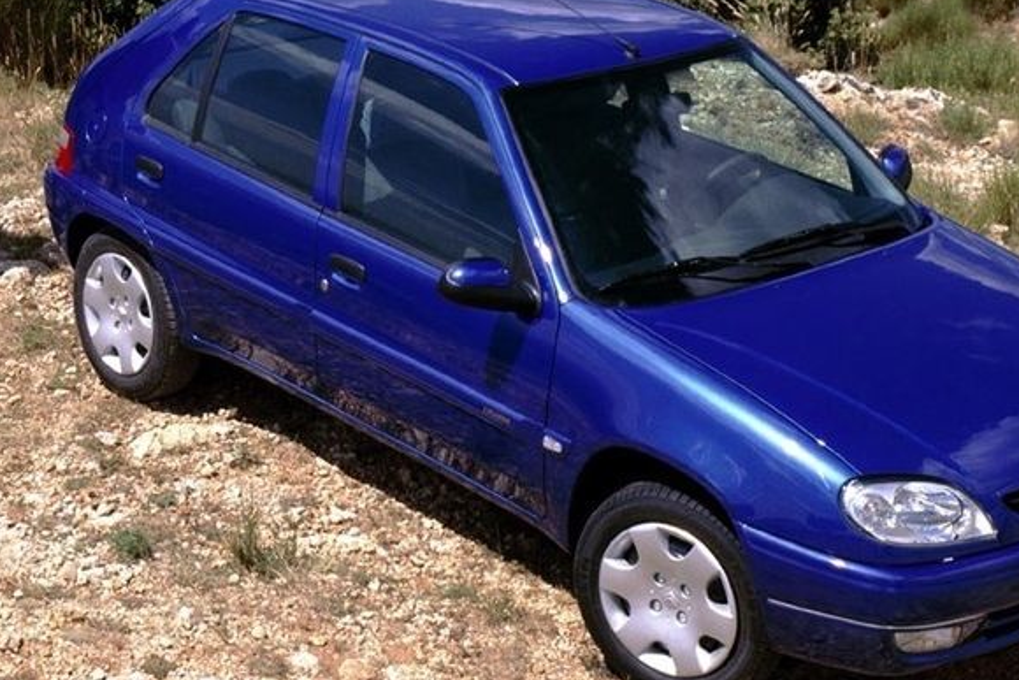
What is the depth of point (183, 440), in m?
5.953
